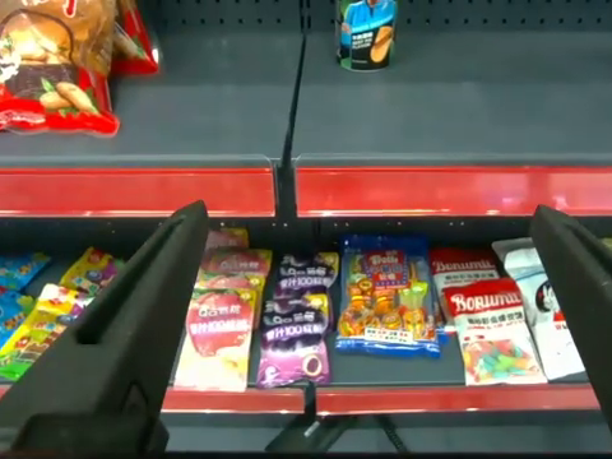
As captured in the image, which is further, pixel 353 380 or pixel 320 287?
pixel 320 287

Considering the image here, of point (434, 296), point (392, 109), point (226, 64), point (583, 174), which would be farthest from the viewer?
point (434, 296)

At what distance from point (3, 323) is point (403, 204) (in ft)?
2.477

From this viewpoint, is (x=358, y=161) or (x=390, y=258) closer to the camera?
(x=358, y=161)

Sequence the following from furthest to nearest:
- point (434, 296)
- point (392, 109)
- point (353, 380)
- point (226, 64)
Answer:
1. point (434, 296)
2. point (353, 380)
3. point (226, 64)
4. point (392, 109)

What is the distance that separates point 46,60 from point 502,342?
64.6cm

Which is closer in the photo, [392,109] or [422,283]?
[392,109]

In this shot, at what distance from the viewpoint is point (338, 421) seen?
89.3 cm

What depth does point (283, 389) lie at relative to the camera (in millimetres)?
595

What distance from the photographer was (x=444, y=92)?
403 millimetres

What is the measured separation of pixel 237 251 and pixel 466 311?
0.414 m

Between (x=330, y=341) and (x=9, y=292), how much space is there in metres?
0.625

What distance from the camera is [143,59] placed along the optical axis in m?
0.470

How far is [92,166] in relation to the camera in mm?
351

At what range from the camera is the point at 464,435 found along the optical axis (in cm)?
87.5

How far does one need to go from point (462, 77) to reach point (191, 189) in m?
0.297

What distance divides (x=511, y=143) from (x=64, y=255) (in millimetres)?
885

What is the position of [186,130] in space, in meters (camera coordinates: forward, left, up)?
(0.373, 0.102, 0.085)

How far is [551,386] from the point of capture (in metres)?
0.576

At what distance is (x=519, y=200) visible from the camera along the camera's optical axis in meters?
0.319

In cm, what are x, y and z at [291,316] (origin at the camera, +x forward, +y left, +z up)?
(66.9, 2.1, -14.2)

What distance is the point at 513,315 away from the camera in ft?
2.011

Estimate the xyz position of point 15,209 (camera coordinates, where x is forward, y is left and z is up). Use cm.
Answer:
(37.6, 24.6, 1.7)
